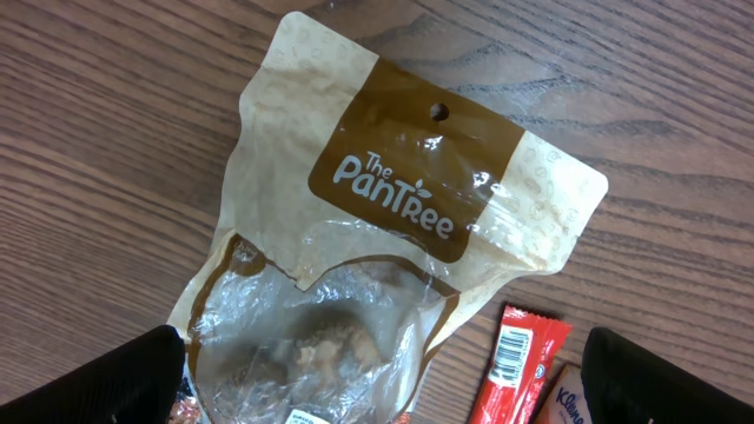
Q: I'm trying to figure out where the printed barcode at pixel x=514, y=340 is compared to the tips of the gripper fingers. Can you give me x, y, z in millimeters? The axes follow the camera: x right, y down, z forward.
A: (69, 30, 94)
